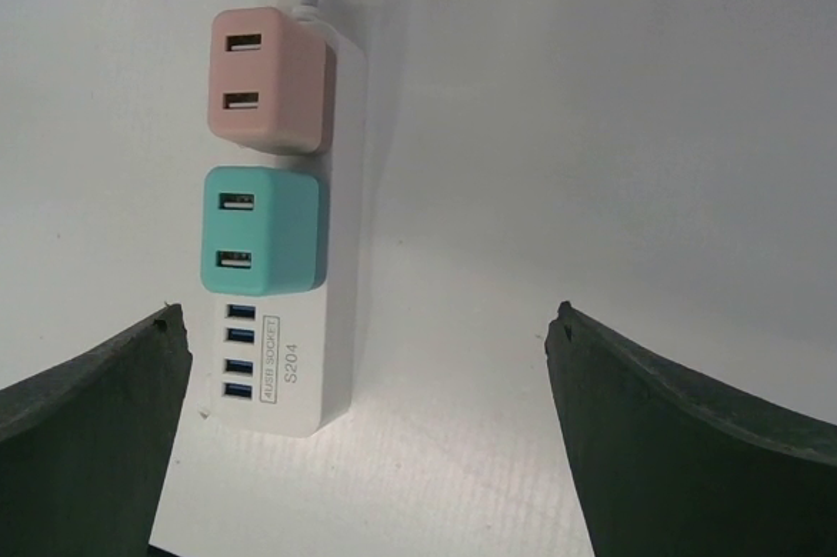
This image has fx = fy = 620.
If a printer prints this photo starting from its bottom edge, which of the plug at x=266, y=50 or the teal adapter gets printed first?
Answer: the teal adapter
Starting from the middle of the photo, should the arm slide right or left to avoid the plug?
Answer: right
